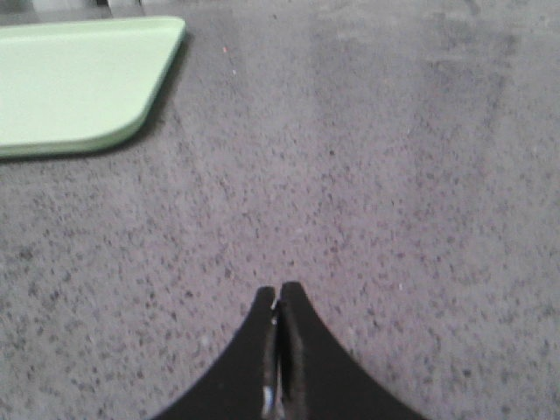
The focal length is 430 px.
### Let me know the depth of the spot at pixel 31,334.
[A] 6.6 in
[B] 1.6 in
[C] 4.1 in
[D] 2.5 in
A

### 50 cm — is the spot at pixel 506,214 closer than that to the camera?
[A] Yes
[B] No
A

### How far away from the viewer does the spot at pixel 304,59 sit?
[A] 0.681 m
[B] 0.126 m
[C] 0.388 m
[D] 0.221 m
C

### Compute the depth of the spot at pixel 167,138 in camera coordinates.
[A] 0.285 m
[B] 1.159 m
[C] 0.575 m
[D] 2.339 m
A

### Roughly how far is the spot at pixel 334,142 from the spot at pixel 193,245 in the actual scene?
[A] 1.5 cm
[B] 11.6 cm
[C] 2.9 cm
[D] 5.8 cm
B

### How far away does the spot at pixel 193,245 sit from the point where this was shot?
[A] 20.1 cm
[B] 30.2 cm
A

